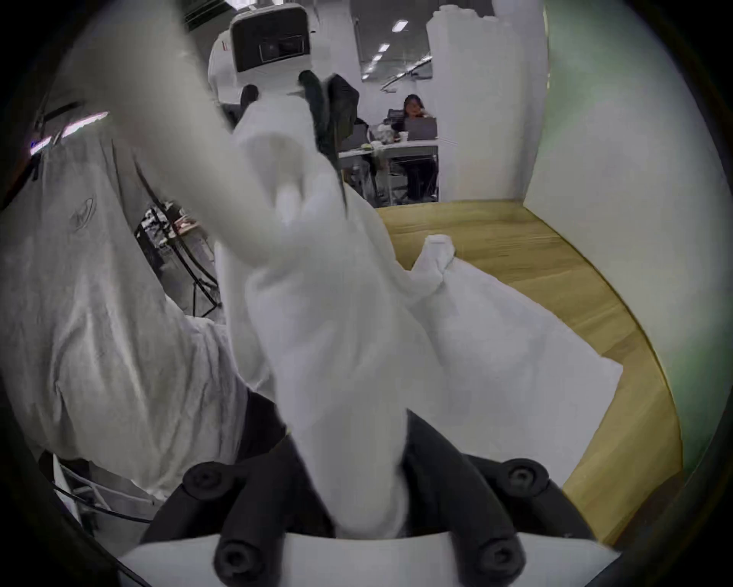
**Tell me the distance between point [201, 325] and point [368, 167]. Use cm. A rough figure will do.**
about 211 centimeters

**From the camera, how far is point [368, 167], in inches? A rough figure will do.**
about 76 inches

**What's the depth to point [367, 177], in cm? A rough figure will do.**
about 198 centimeters

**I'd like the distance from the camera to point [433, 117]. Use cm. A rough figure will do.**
about 133 centimeters

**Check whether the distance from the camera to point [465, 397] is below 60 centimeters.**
yes

